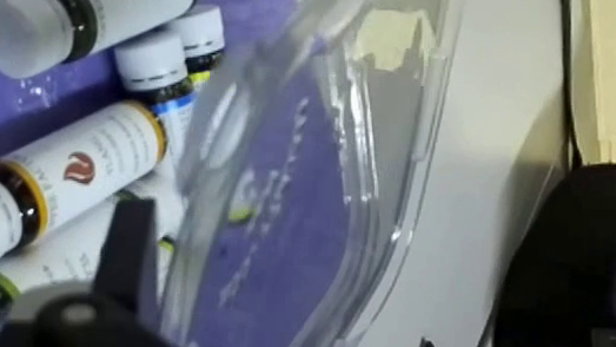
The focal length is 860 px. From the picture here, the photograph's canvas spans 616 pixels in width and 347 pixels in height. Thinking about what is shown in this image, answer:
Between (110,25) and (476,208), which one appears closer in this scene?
(110,25)

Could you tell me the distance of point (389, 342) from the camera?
532 mm

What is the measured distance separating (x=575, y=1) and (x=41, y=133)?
0.84 metres

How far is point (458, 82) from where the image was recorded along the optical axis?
0.63m

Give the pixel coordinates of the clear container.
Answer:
(283, 216)

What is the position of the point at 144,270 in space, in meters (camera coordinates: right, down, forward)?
(-0.025, 0.015, 0.130)

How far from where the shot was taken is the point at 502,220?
0.76 metres

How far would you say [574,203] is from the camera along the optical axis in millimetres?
822

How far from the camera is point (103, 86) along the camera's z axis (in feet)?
0.89

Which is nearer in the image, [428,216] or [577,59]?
[428,216]

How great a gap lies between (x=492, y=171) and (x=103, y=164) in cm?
52.1

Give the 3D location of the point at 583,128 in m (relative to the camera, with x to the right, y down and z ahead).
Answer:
(0.317, -0.054, 1.035)

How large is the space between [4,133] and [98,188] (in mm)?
31

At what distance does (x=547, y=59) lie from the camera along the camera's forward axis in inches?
34.56

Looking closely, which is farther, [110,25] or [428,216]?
[428,216]

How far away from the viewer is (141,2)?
0.818 ft

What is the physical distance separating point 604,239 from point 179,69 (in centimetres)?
56.8

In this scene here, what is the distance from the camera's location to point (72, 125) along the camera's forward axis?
24.5 centimetres
